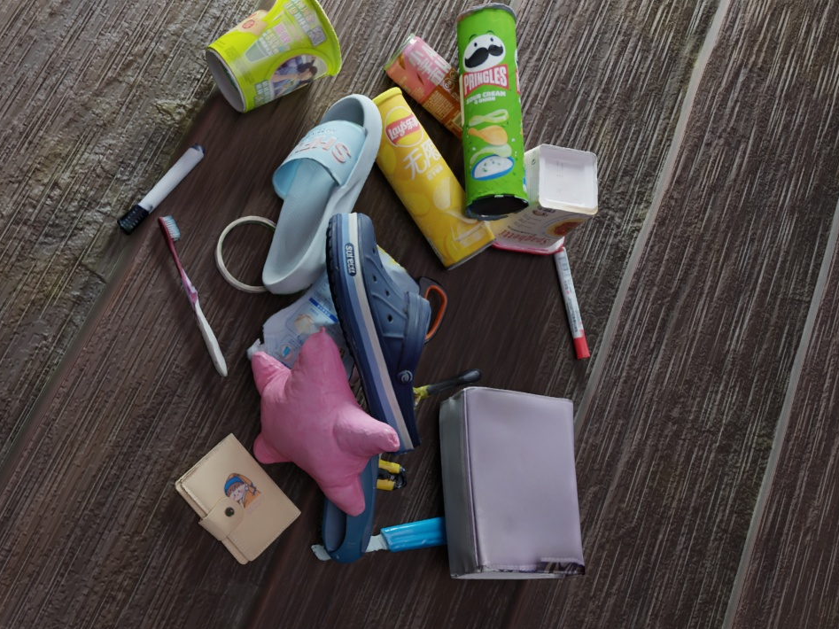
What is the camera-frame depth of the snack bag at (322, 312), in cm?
87.3
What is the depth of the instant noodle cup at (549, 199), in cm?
96.6
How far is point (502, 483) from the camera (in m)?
0.847
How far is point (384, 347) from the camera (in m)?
0.763
